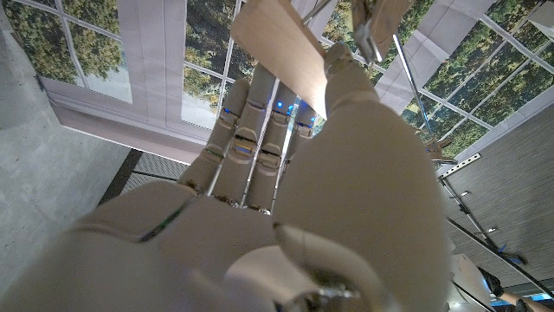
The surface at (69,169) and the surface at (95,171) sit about 20.4 cm from each other.
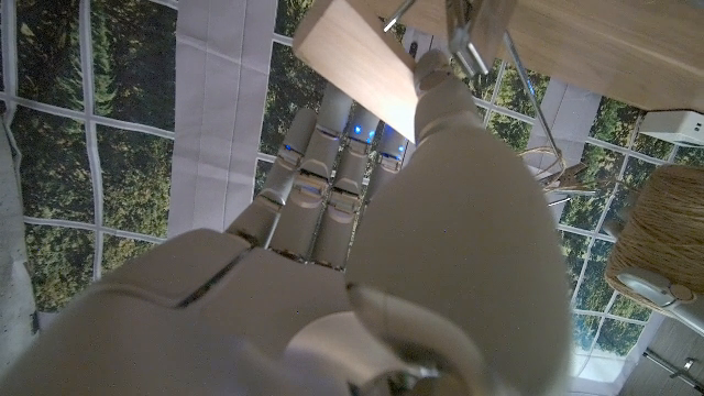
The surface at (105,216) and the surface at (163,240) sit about 11.1 cm from each other.
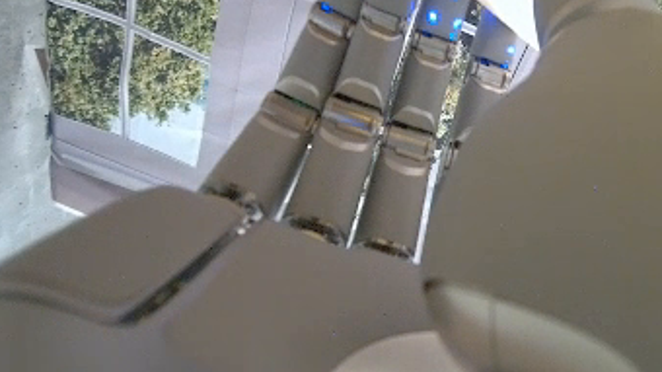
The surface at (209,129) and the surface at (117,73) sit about 15.8 cm from each other.
